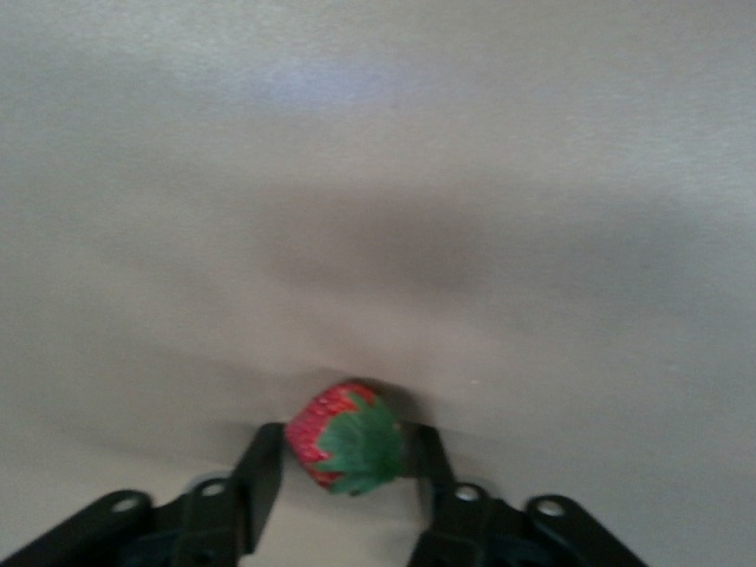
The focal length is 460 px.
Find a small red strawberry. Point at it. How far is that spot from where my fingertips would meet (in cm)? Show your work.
Where the fingertips would meet: pixel (350, 451), depth ≈ 16.4 cm
Small red strawberry: pixel (337, 435), depth ≈ 12.7 cm
Ahead = object depth − fingertip depth = 12.7 − 16.4 = -3.7 cm
Right of the fingertips ≈ -0.1 cm
Down from the fingertips ≈ -1.8 cm
Distance = √(ahead² + right² + down²) = √((-3.7)² + (-0.1)² + (-1.8)²) = 4.1 cm
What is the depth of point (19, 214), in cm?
13.2
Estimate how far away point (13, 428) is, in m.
0.156
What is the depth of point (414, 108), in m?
0.119
